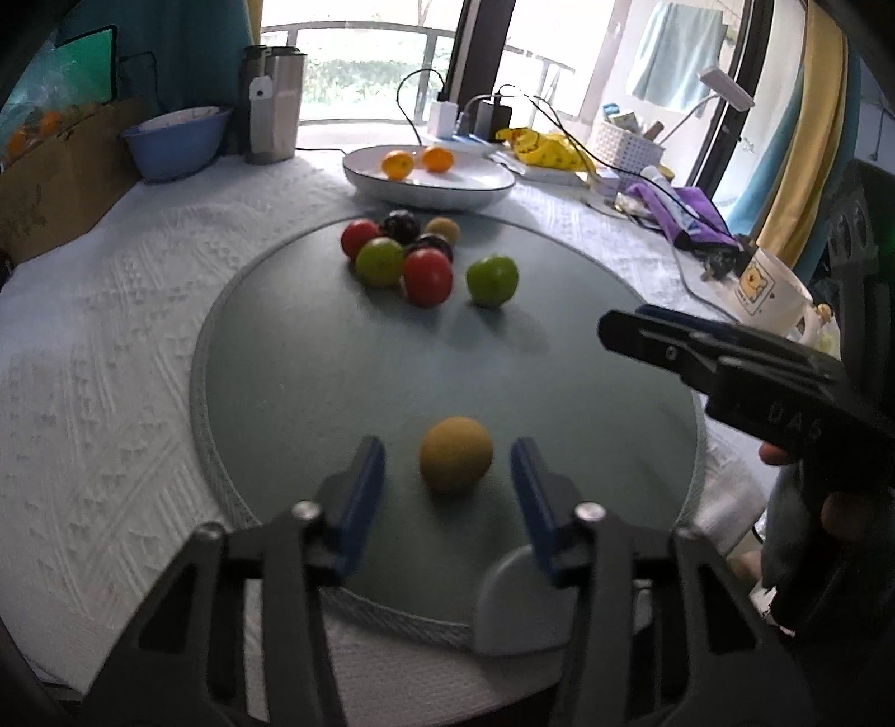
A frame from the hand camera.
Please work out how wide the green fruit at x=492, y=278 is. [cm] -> 3.1 cm
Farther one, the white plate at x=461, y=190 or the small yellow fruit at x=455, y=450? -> the white plate
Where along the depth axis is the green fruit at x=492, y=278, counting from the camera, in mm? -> 187 mm
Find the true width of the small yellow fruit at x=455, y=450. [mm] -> 25 mm
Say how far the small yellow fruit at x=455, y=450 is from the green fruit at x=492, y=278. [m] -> 0.110 m
